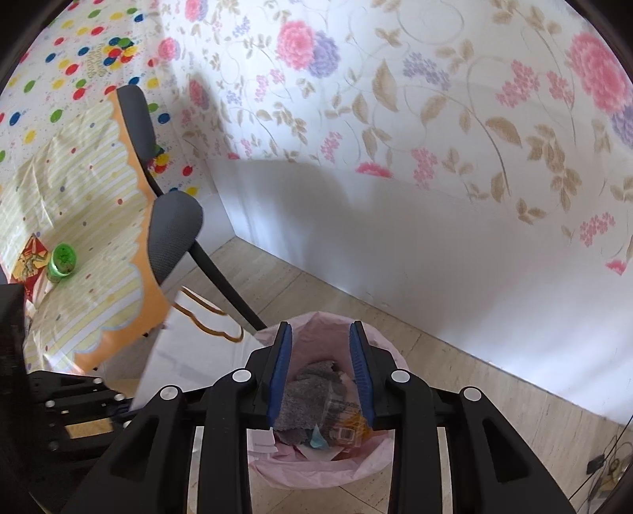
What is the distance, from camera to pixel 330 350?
0.436 metres

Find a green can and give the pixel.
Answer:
[61, 263]

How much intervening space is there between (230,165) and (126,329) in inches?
26.24

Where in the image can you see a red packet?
[32,261]

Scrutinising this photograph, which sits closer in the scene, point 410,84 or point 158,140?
point 410,84

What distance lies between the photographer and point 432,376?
0.529 metres

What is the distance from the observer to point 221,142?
0.681m

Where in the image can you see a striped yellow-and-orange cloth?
[79,237]

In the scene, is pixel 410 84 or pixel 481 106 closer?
pixel 481 106

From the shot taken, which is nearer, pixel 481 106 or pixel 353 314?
pixel 481 106

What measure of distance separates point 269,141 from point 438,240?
1.481 feet

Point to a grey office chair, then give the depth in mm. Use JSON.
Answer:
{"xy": [174, 237], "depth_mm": 285}

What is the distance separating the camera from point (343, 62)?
287 millimetres

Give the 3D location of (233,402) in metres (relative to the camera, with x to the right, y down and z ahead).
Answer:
(-0.026, 0.040, 0.063)

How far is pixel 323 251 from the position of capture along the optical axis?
69.9 centimetres

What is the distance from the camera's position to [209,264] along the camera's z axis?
31.4cm

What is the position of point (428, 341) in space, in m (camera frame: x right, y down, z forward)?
(0.298, 0.195, 0.597)

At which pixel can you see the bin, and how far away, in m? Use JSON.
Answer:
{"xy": [380, 467], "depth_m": 0.214}

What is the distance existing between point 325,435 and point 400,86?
0.579 m

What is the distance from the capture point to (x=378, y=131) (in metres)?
0.348

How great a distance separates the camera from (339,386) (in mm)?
423

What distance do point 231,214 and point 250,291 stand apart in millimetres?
377
